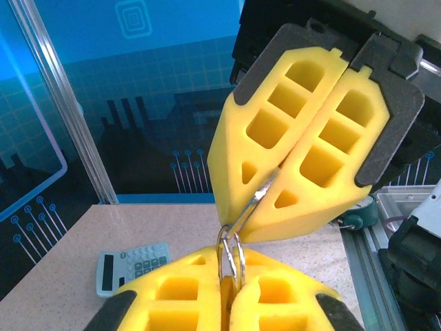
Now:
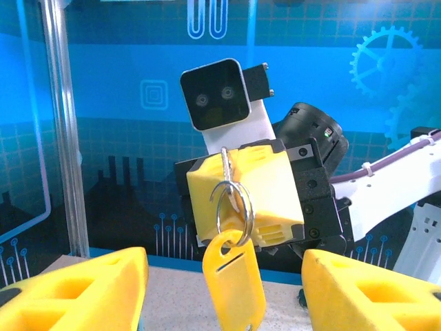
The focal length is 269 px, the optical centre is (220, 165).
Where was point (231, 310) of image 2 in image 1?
moved
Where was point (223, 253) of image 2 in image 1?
moved
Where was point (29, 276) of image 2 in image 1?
[65, 227]
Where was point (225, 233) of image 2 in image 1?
moved
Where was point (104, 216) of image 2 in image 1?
[121, 163]
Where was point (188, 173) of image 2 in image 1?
moved
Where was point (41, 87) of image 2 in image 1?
[13, 37]
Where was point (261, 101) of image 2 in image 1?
moved
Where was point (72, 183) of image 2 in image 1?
[80, 135]
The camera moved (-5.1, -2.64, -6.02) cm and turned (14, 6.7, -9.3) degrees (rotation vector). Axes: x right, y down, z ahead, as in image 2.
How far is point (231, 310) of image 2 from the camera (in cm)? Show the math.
Match in image 1: it moved, so can't triangulate
Depth ≈ 9.0 cm
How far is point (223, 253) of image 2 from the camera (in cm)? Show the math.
Match in image 1: it moved, so can't triangulate
Depth ≈ 9.2 cm
